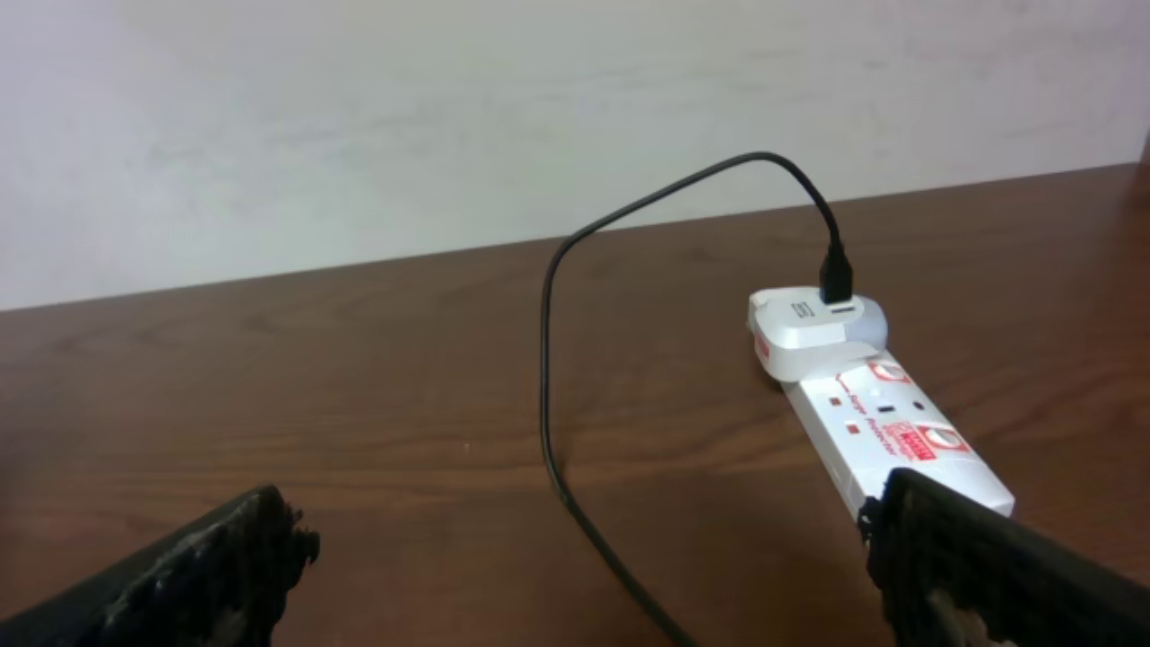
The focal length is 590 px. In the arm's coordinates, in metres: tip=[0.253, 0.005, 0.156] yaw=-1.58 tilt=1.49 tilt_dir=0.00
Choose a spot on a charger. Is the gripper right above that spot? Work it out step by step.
Charger: at (800, 335)
Going straight down, the gripper lands: below the picture
Gap right in the picture ≈ 0.111 m
Gap up in the picture ≈ 0.210 m
Picture right, in the arm's axes = (cos(yaw), sin(yaw)) = (cos(-1.58), sin(-1.58)) = (-0.009, -1.000)
Picture up, in the arm's axes = (-sin(yaw), cos(yaw)) = (1.000, -0.009)
Move = gap right × picture right + gap up × picture up = 0.111 × (-0.009, -1.000) + 0.210 × (1.000, -0.009) = (0.209, -0.113) m
New position = tip + move = (0.253, 0.005) + (0.209, -0.113) = (0.462, -0.108) m
Distance to move = √(0.209² + (-0.113)²) = 0.238 m
Lined up (within 0.02 m)? 0.238 ≥ 0.02, so no
